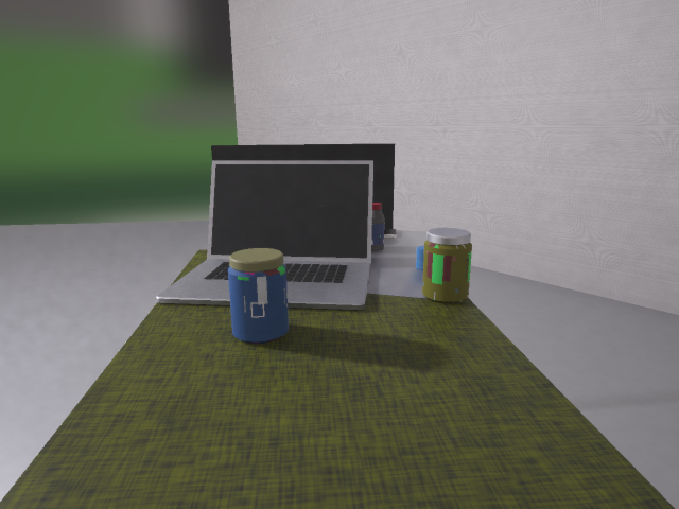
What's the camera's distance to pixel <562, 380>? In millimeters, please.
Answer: Roughly 2020 mm from the viewpoint.
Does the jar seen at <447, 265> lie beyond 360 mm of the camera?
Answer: yep
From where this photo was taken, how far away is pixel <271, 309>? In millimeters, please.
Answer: I'd say 637 mm.
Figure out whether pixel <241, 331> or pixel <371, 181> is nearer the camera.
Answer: Pixel <241, 331> is closer.
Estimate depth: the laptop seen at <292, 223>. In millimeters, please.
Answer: Looks like 1006 mm.
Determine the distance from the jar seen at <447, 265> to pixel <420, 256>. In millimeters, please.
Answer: Roughly 198 mm in a straight line.
